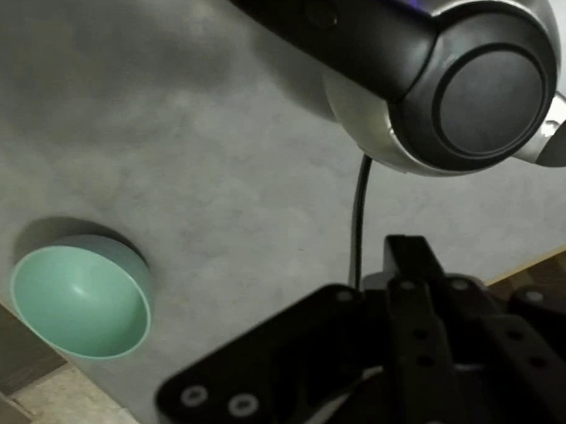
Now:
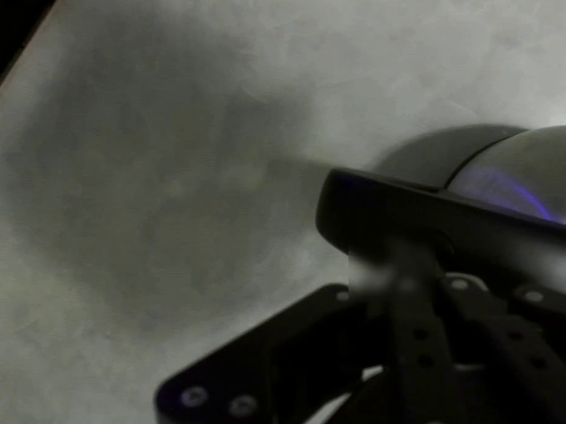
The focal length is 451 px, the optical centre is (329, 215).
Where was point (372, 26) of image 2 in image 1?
out of view
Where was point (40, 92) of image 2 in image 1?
out of view
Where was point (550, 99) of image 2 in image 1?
out of view
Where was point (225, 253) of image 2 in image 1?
[114, 16]
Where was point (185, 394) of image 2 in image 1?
on the gripper
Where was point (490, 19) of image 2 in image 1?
out of view
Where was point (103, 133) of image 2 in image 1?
out of view
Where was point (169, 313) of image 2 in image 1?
[50, 73]
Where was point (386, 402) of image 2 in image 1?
on the gripper
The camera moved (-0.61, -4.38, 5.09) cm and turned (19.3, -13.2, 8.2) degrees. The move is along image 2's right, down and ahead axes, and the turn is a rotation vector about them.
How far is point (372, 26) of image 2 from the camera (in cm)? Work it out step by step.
Same point in image 1: out of view, so can't triangulate
Estimated depth: about 37.7 cm
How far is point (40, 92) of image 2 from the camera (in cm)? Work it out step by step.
Same point in image 1: out of view, so can't triangulate
Estimated depth: about 45.4 cm
